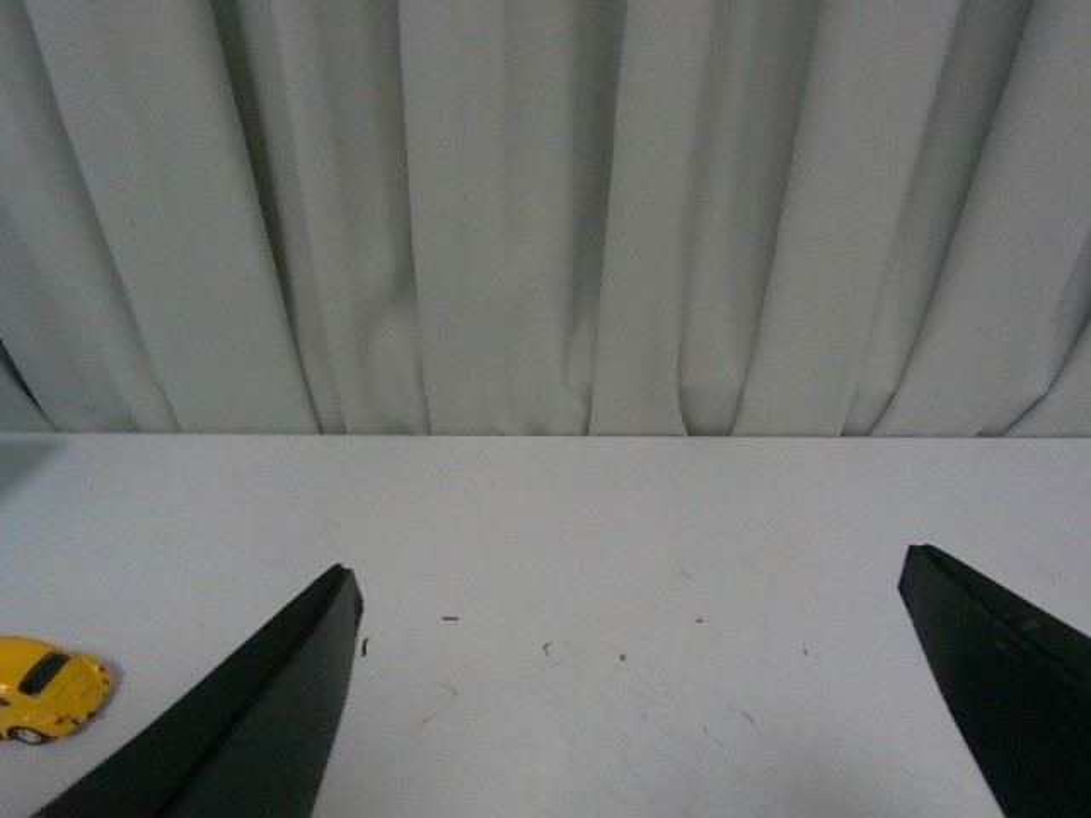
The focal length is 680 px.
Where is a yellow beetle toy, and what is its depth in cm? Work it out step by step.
Pixel: (50, 687)
Edge pixels: (56, 646), (56, 738)
Apparent size = 738 - 646 = 92 px
Actual size ≈ 4.6 cm
Distance from the camera = focal length × actual size / apparent size = 680 × 4.6 / 92 = 34.0 cm
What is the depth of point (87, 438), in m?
0.621
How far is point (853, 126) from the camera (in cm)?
43.8
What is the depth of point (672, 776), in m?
0.342
